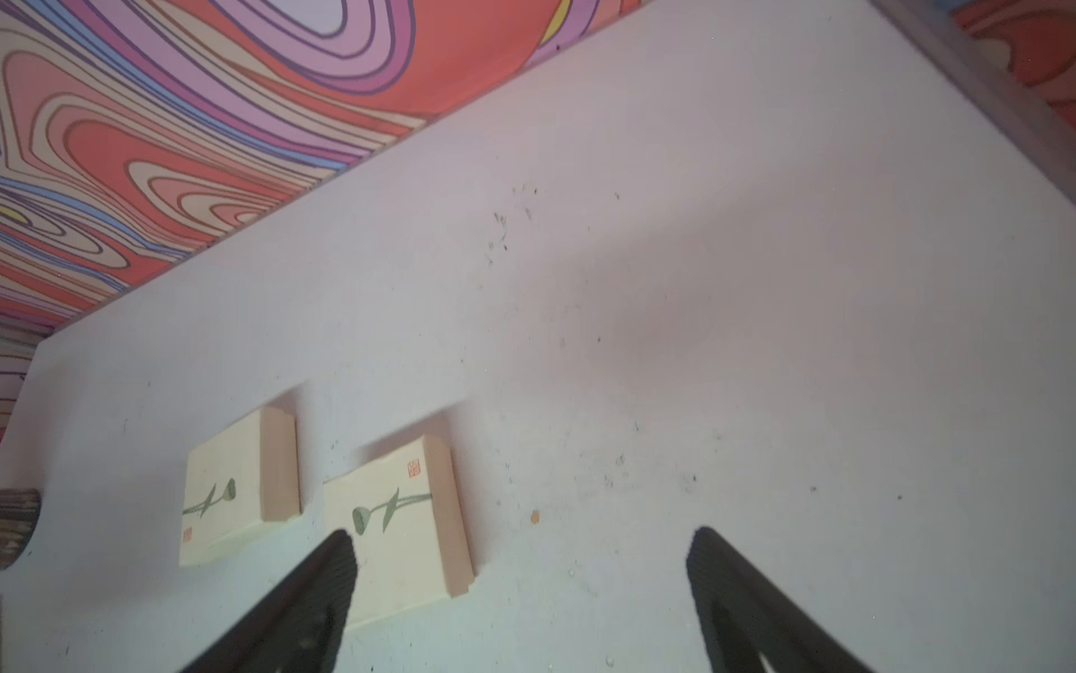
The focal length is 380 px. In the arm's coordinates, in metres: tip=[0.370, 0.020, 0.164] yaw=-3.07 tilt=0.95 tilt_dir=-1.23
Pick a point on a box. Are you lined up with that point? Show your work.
Box: at (394, 503)
Spot straight below the gripper: (613, 538)
Offset right in the picture ≈ -0.135 m
Offset up in the picture ≈ 0.019 m
Picture right, in the arm's axes = (cos(yaw), sin(yaw)) = (cos(-3.07), sin(-3.07)) = (-0.997, -0.072)
Picture up, in the arm's axes = (-sin(yaw), cos(yaw)) = (0.072, -0.997)
Move = offset right * picture right + offset up * picture up = -0.135 * (-0.997, -0.072) + 0.019 * (0.072, -0.997) = (0.136, -0.009) m
Target = tip + move = (0.370, 0.020) + (0.136, -0.009) = (0.506, 0.011) m
Length of the move = sqrt(0.136^2 + (-0.009)^2) = 0.136 m
Lined up (within 0.02 m)? 0.136 >= 0.02, so no
